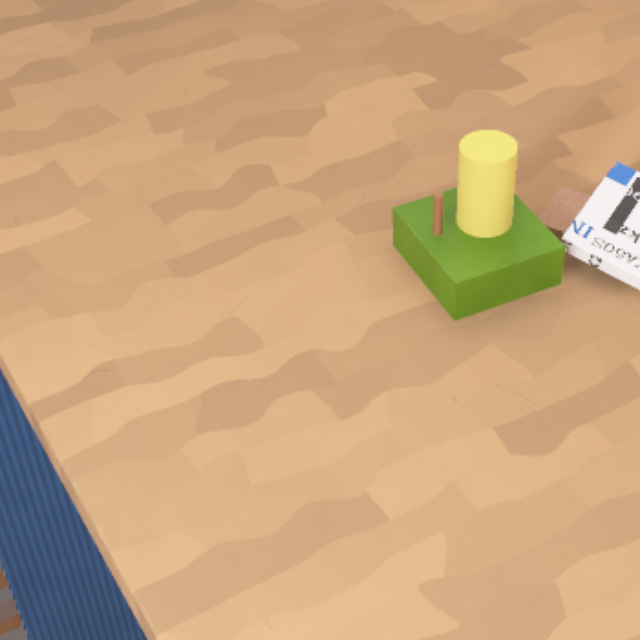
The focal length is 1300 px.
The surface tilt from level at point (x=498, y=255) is 0 deg.
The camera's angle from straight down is 48 deg.
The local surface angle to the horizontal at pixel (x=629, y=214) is 12 deg.
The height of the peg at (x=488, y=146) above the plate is 2.0 inches.
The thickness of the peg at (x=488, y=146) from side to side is 1.3 inches.
